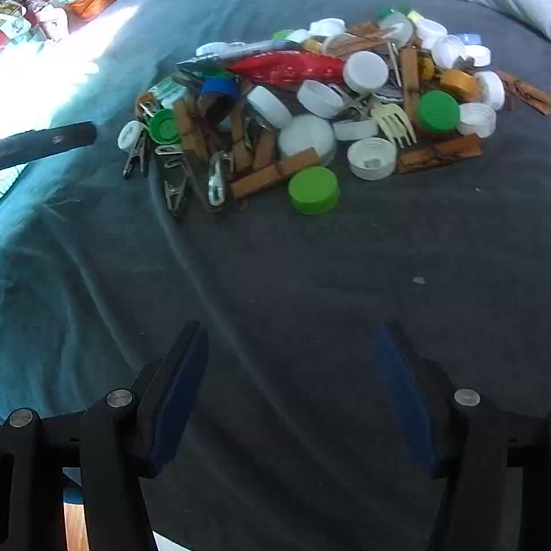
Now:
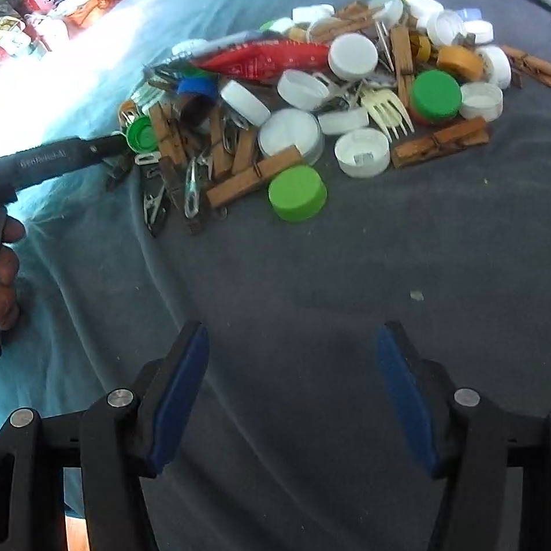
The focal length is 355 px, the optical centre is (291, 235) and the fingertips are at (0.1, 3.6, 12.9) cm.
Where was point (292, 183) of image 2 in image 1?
[310, 181]
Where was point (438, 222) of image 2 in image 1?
[437, 220]
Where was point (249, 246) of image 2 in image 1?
[270, 234]
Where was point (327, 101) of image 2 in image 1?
[341, 111]
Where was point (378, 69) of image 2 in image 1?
[387, 84]
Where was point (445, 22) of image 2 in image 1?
[448, 45]
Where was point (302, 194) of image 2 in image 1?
[319, 192]
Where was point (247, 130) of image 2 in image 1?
[269, 131]
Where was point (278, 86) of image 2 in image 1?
[298, 93]
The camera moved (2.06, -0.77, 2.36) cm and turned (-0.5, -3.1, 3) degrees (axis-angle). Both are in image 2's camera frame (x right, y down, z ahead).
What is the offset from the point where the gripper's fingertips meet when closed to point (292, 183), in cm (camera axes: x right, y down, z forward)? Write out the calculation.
In image 1: (310, 181)
Lens distortion: small
With the camera's turn undone = (310, 181) rotated by (0.5, 3.1, -3) degrees = (326, 176)
Shift in x = 326 − 292 = 34 px
Pixels from centre = 326 − 291 = 35 px
Depth = (focal length × move right − pixels from centre × move ahead) / shift = (355 × 2.06 − 35 × 2.36) / 34 = (731.3 − 82.6) / 34 = 648.7 / 34 = 19.1 cm
Right of the camera = (x − centre x) × depth / focal length = (292 − 291) × 19.1 / 355 = 0.1 cm
Down from the camera = (y − centre y) × depth / focal length = (183 − 235) × 19.1 / 355 = -2.8 cm
From the fingertips = (right, down, depth) − fingertips = (0.1, -2.8, 19.1) − (0.1, 3.6, 12.9) = (0.0, -6.4, 6.2) cm
Would closing now pinch that exact spot? no
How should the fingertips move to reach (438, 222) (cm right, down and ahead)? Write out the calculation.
In image 1: (437, 220)
Lens distortion: too large to triangulate
Estimated depth ≈ 15.5 cm
Right of the camera ≈ 6.9 cm
Down from the camera ≈ -0.6 cm
From the fingertips = (right, down, depth) − fingertips = (6.9, -0.6, 15.5) − (0.1, 3.6, 12.9) = (6.8, -4.2, 2.6) cm
Would closing now pinch that exact spot? no
